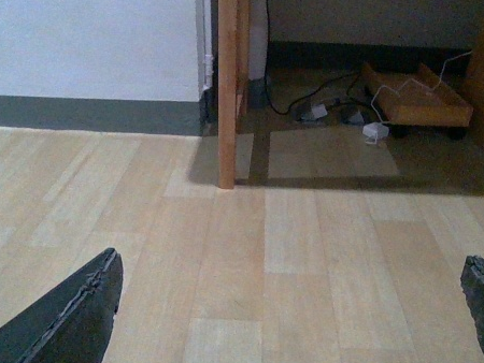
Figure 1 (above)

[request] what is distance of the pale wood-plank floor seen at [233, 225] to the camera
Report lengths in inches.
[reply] 37.2 inches
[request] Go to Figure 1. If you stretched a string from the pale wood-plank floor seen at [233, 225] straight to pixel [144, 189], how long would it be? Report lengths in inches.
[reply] 10.2 inches
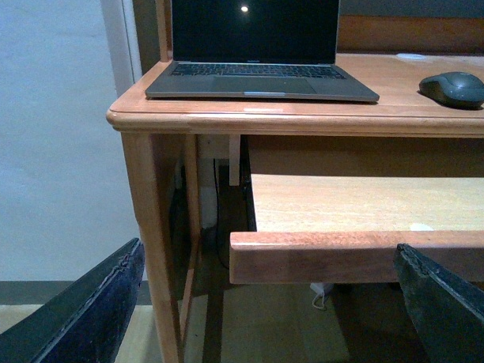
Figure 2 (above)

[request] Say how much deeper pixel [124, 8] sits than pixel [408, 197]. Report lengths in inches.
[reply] 9.7 inches
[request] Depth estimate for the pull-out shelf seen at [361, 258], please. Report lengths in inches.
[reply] 10.0 inches
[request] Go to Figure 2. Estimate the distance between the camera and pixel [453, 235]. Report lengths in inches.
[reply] 10.3 inches
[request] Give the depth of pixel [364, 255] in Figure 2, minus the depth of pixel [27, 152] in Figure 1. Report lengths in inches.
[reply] -37.4 inches
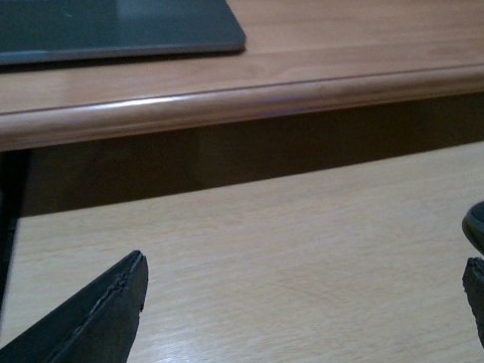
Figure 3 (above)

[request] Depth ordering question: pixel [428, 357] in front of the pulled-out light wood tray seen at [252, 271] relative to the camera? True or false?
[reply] true
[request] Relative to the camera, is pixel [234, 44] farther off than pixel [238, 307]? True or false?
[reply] true
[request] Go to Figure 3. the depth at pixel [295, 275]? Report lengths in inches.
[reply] 9.7 inches
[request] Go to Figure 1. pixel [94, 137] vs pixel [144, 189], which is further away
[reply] pixel [94, 137]
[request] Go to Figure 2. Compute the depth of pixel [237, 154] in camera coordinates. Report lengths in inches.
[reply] 15.6 inches
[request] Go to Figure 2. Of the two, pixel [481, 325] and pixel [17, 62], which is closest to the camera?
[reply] pixel [481, 325]
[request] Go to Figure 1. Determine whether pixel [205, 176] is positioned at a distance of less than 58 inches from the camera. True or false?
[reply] true
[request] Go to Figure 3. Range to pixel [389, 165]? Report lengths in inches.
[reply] 12.8 inches
